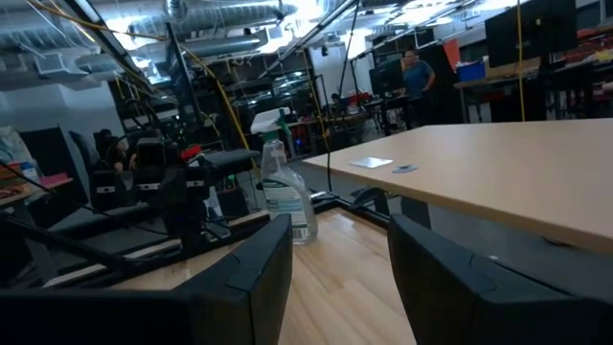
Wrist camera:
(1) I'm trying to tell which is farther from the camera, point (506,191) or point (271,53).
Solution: point (271,53)
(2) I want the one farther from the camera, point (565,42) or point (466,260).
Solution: point (565,42)
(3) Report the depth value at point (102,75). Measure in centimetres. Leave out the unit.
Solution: 419.9
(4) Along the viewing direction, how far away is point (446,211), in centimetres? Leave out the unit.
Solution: 64.7
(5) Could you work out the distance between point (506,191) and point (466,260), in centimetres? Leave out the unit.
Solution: 62.9
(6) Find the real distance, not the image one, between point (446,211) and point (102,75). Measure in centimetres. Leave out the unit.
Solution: 492.0
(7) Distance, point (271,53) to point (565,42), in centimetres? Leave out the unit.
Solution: 428.3
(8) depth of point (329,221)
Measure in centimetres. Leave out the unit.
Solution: 69.0
